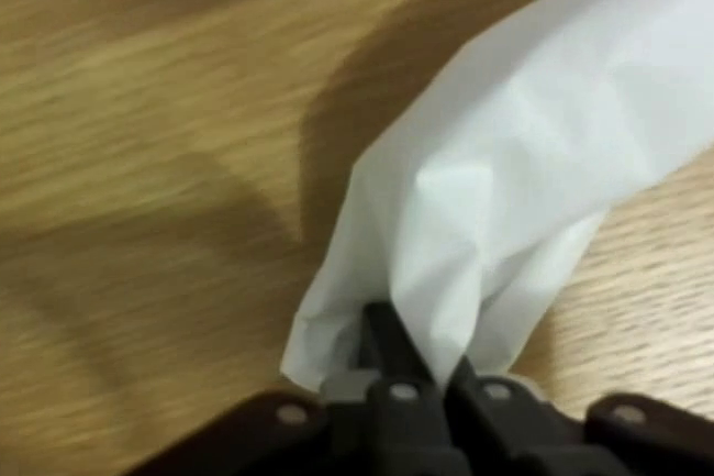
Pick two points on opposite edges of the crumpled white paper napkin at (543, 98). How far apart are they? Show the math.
Real size ≈ 3.7 cm
Edges: (484, 33), (632, 195)
Size in the image = √((632 − 484)² + (195 − 33)²) = 219 px
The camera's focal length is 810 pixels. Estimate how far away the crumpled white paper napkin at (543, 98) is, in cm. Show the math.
Distance from the camera = focal length × real size / size in the image = 810 × 3.7 / 219 = 13.7 cm
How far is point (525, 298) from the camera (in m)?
0.151
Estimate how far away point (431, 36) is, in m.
0.163
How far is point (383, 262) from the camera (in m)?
0.147
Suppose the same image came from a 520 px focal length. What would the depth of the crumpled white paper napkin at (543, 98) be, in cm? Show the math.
Distance from the camera = focal length × real size / size in the image = 520 × 3.7 / 219 = 8.8 cm
